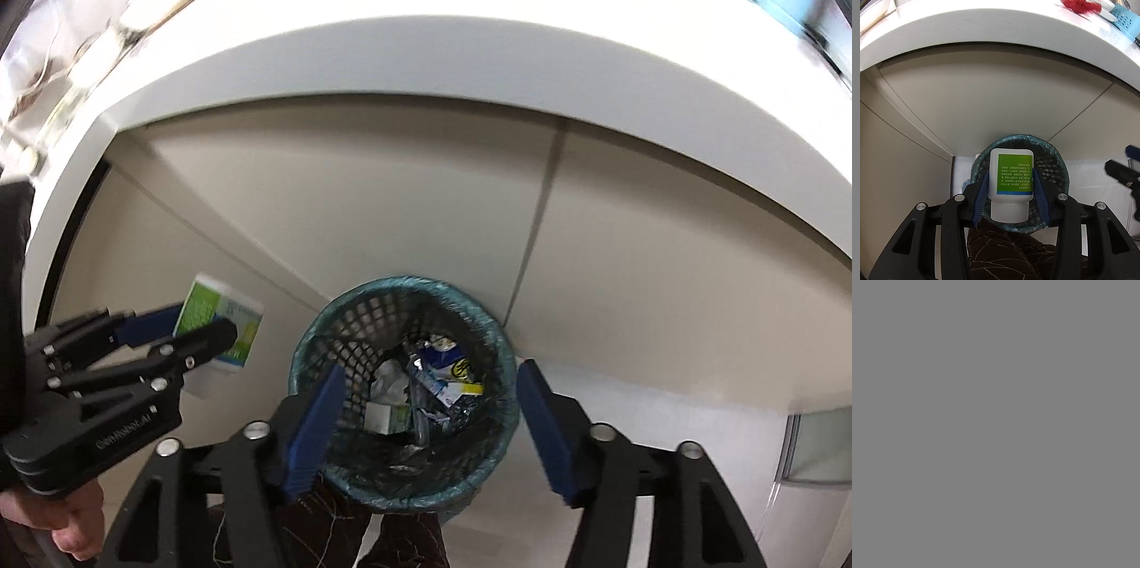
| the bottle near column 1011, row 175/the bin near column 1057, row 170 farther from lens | bin |
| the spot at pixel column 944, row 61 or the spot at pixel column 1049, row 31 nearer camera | spot at pixel column 1049, row 31 |
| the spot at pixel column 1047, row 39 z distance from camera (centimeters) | 9 |
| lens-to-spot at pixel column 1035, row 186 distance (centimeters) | 10 |
